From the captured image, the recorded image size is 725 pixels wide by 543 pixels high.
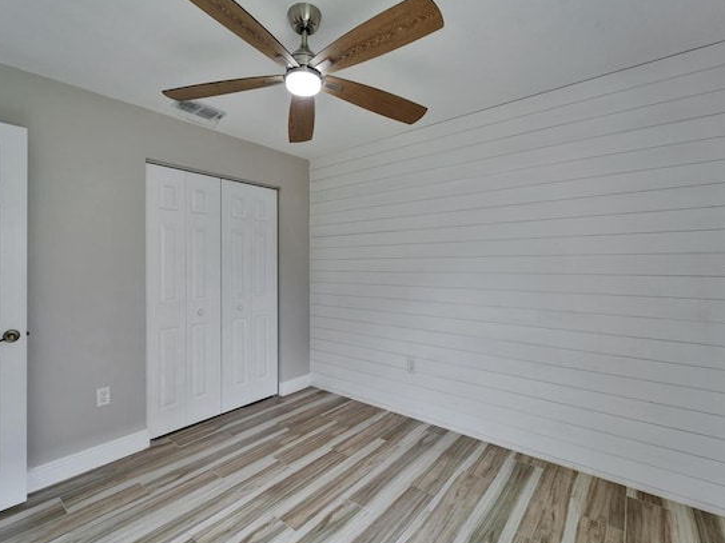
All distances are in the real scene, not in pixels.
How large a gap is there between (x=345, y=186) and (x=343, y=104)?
3.56 ft

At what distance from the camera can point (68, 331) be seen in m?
2.28

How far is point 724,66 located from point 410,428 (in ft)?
9.85

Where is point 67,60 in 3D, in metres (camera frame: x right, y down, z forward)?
(-1.70, -1.22, 2.03)

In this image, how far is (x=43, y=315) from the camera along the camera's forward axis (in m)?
2.17

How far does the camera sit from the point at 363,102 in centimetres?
196

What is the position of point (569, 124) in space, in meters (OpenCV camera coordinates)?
(1.36, -0.97, 2.45)

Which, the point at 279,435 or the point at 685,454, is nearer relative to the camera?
the point at 685,454

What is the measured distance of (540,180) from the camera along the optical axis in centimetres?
255

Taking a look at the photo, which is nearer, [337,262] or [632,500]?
[632,500]

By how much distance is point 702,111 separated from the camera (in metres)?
2.05

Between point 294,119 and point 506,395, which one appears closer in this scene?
point 294,119

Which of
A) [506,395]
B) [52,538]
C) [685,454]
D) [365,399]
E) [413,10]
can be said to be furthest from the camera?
[365,399]

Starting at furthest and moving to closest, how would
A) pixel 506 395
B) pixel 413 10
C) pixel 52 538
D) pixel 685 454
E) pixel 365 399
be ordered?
pixel 365 399 > pixel 506 395 > pixel 685 454 > pixel 52 538 > pixel 413 10

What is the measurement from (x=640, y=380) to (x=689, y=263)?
725 millimetres

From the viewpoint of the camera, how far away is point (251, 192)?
3425mm

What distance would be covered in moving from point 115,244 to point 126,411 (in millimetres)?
1198

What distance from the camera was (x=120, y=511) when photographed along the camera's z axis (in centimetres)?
195

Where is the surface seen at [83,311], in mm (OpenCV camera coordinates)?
(-1858, 267, 2344)

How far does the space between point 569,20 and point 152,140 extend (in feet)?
9.00

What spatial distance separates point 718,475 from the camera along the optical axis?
2.01 m

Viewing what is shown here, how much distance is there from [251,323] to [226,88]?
2225 millimetres

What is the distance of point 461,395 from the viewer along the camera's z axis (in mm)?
2918
